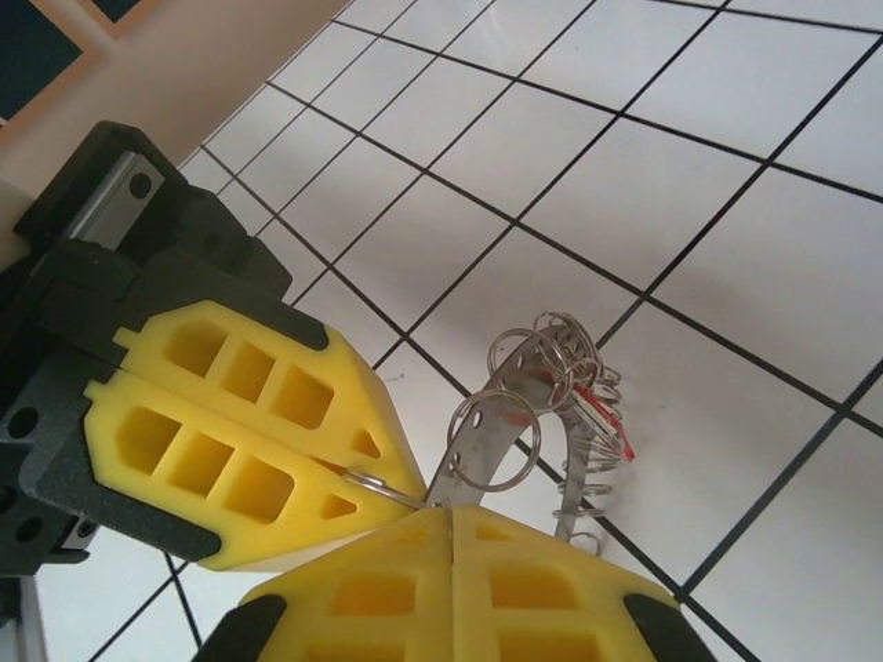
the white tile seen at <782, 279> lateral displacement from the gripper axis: 15.9 centimetres to the right
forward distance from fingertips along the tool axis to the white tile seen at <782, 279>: 17.4 centimetres
